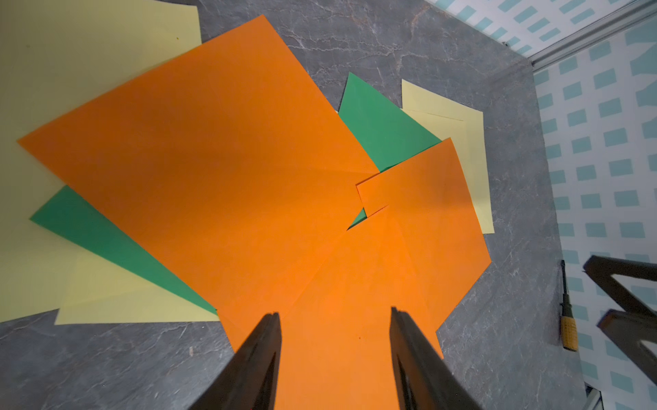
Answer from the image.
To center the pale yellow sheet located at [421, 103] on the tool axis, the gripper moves 121 mm right and 56 mm up.
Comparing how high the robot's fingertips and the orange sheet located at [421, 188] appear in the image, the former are lower.
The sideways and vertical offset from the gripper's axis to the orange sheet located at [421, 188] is 113 mm right and 32 mm down.
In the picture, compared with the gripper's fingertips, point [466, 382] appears lower.
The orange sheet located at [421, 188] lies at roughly 290 mm from the camera.
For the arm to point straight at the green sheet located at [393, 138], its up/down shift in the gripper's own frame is 24 mm up.
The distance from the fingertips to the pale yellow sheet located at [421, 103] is 300 mm.
